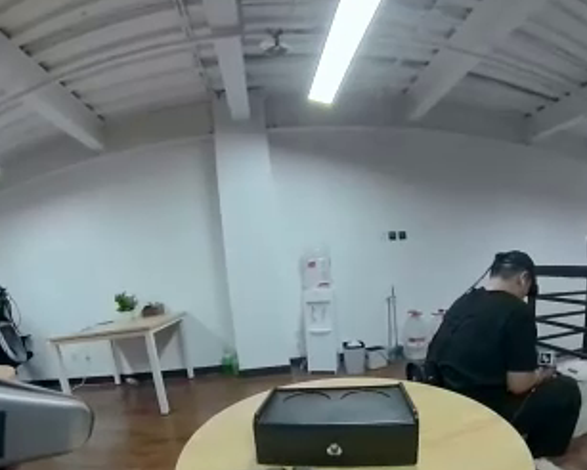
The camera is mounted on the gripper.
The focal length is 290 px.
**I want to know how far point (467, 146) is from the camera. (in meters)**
3.3

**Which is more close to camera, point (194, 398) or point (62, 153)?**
point (194, 398)

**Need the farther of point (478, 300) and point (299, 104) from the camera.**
point (299, 104)

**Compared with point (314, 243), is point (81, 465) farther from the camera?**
No.

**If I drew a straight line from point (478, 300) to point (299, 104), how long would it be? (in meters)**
2.8

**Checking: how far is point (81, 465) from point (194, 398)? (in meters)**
1.1

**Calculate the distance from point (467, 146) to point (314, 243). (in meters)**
2.2

